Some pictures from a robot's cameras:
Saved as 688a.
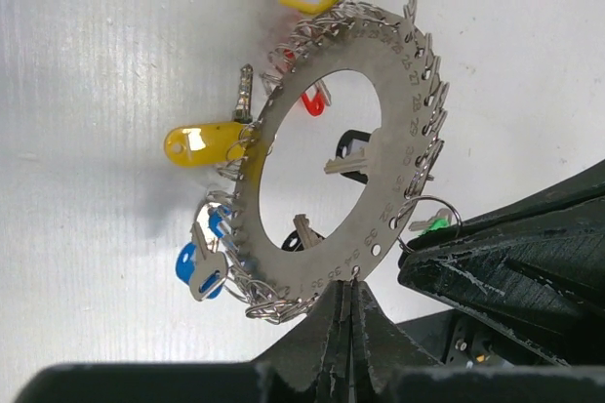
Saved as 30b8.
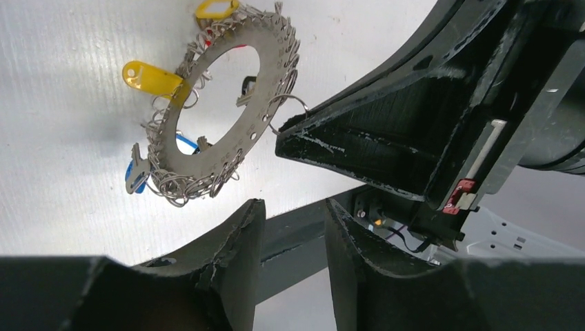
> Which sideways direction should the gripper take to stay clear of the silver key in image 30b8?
right
